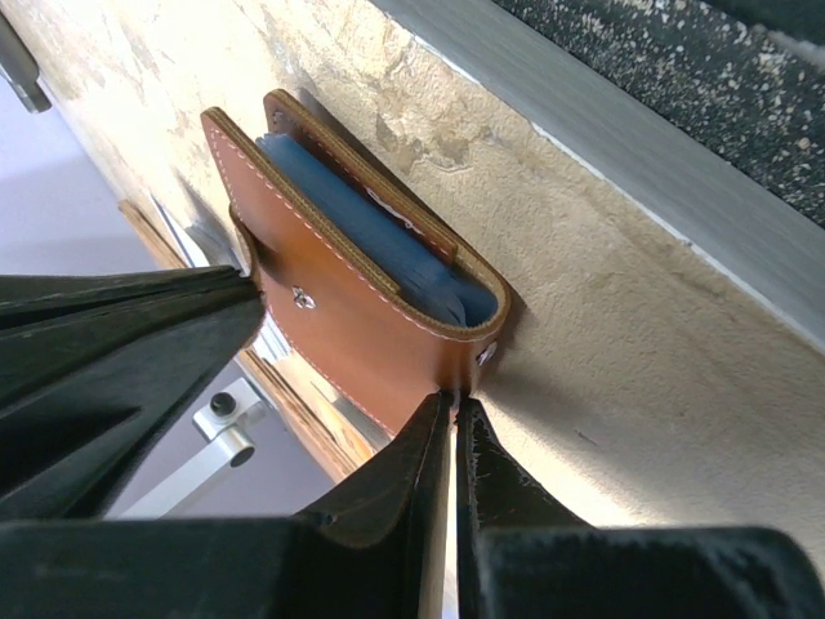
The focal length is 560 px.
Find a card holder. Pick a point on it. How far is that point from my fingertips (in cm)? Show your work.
Where the fingertips would meet: at (455, 405), depth ≈ 14.8 cm
Card holder: at (391, 355), depth ≈ 13.7 cm
Forward = object depth − fingertip depth = 13.7 − 14.8 = -1.1 cm
Right of the fingertips ≈ -1.5 cm
Down from the fingertips ≈ -1.4 cm
Total distance = √(forward² + right² + down²) = √((-1.1)² + (-1.5)² + (-1.4)²) = 2.3 cm
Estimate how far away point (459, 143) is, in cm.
9.4
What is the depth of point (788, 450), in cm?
8.0
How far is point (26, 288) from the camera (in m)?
0.109
